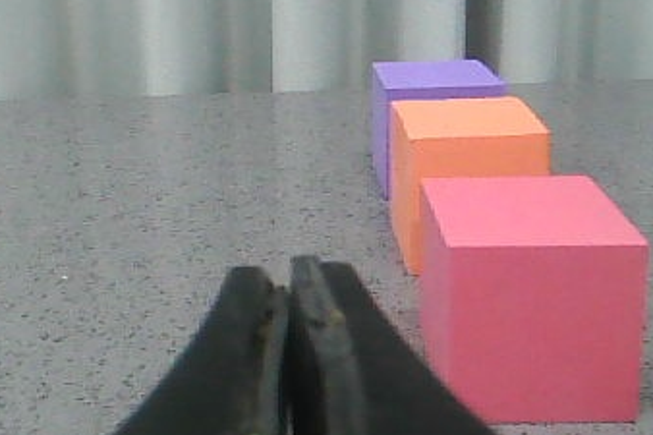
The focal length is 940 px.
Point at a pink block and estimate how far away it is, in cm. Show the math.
Position in the image: (536, 279)
Opposite edges: (535, 176), (535, 420)
Apparent size = 420 − 176 = 244 px
Physical size ≈ 8.2 cm
Depth = focal length × physical size / apparent size = 940 × 8.2 / 244 = 31.6 cm
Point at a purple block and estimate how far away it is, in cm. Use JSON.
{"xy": [393, 78], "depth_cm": 49.9}
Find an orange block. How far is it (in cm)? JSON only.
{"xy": [487, 136], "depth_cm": 39.0}
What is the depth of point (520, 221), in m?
0.303
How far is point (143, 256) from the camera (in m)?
0.433
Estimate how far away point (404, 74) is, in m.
0.508
